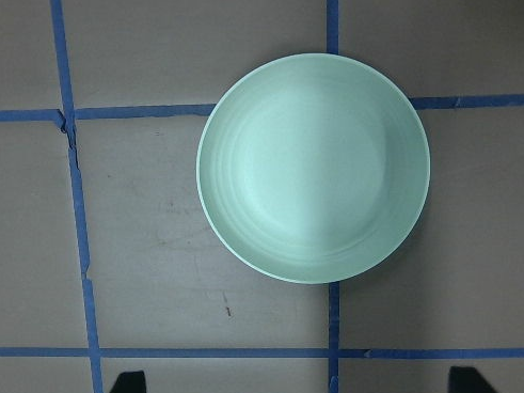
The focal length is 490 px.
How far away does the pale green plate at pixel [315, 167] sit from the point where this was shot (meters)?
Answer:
Approx. 0.447 m
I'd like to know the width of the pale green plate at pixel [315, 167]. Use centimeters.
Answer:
Approx. 20.0 cm
